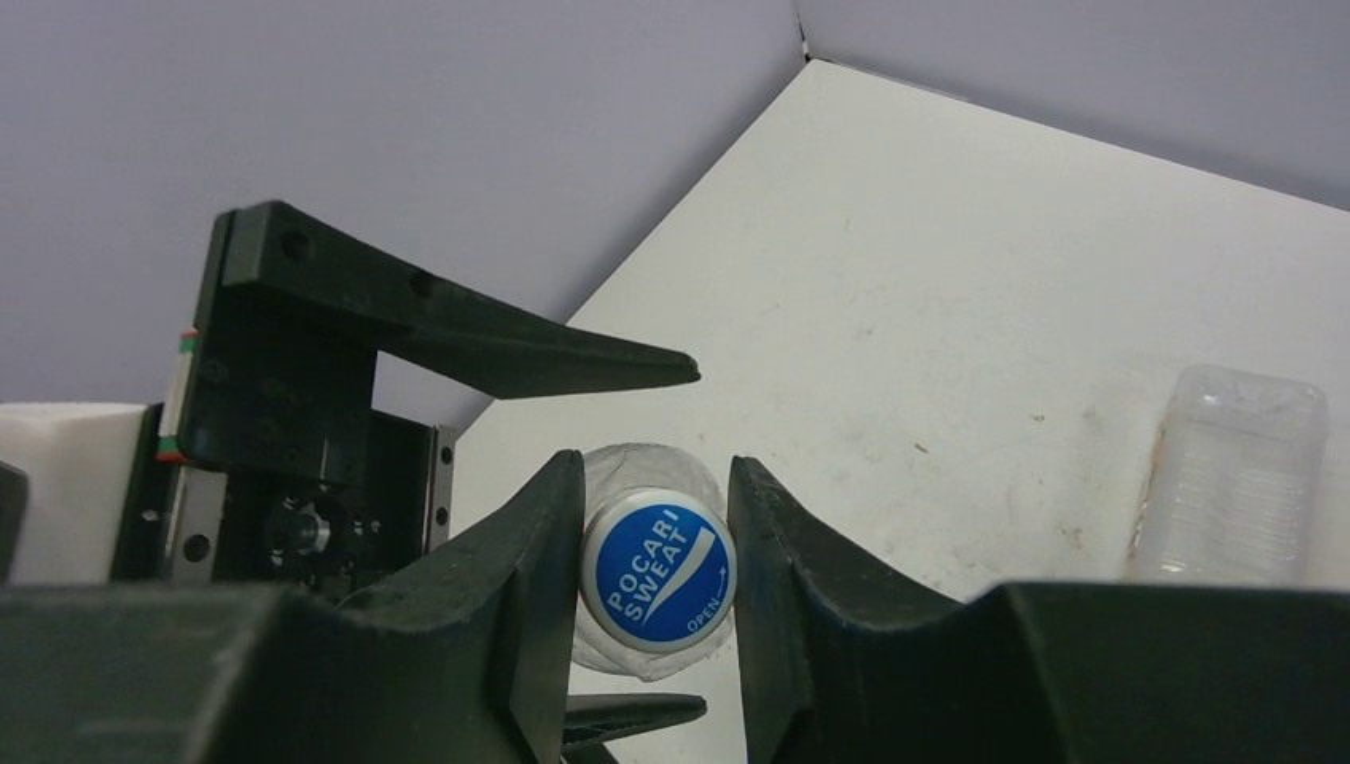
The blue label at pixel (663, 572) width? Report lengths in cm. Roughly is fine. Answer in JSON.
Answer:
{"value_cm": 2}
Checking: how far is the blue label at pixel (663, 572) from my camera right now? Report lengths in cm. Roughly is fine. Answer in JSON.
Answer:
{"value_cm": 12}
